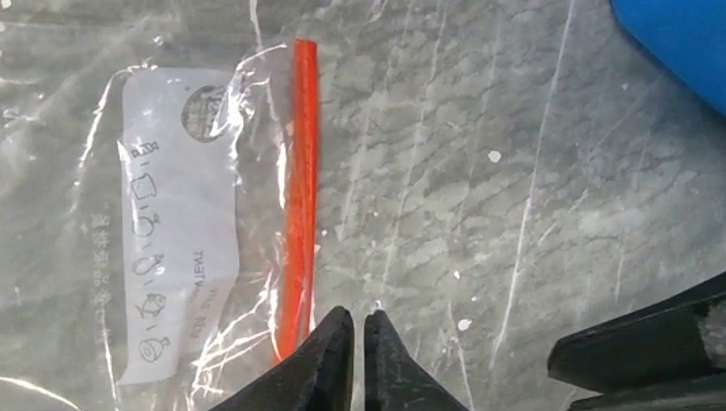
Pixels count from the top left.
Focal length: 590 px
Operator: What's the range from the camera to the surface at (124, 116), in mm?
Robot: About 266 millimeters
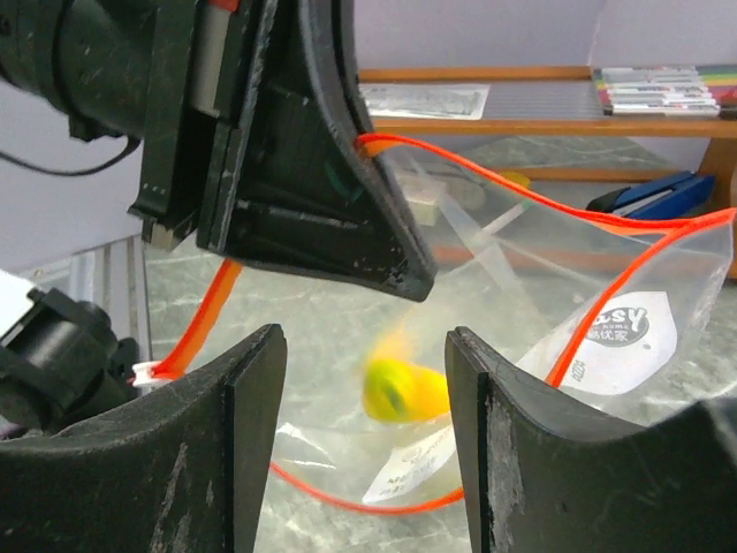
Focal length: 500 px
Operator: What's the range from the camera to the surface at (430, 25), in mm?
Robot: About 640 millimeters
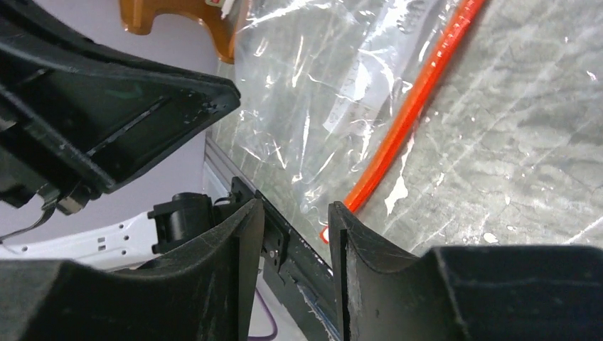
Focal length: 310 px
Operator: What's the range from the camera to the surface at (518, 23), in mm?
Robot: About 186 millimeters
